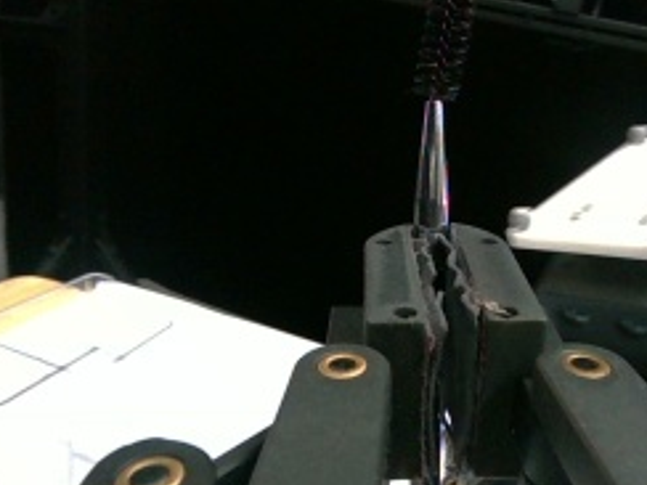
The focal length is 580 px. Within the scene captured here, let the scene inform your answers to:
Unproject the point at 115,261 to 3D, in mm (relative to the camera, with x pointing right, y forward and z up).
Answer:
(-482, 1394, -45)

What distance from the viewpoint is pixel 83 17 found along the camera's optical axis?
1.249m

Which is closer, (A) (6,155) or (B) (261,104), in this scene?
(B) (261,104)

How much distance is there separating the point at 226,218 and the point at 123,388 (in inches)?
32.46

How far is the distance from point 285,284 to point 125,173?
17.74 inches

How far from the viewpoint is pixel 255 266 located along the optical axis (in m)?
1.230

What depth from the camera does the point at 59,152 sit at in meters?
1.379

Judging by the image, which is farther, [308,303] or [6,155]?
[6,155]

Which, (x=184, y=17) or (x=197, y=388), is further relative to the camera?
(x=184, y=17)

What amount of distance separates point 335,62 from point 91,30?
0.552m

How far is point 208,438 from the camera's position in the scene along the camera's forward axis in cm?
39.0

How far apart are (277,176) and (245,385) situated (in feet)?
2.484

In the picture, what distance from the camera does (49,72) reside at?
4.360ft

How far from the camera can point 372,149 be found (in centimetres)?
107.7

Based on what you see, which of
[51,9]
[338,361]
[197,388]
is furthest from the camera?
[51,9]

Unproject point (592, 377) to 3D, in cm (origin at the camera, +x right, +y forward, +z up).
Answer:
(3.2, 6.6, -1.6)

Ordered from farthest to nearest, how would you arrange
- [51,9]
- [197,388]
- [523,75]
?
[51,9], [523,75], [197,388]

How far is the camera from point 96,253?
1403 millimetres

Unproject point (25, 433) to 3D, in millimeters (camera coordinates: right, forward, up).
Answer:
(-185, 372, -119)

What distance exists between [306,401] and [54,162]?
1488 mm

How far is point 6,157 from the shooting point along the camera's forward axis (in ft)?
4.541

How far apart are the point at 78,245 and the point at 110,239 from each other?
7.2 cm

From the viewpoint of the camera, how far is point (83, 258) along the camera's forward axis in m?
1.409
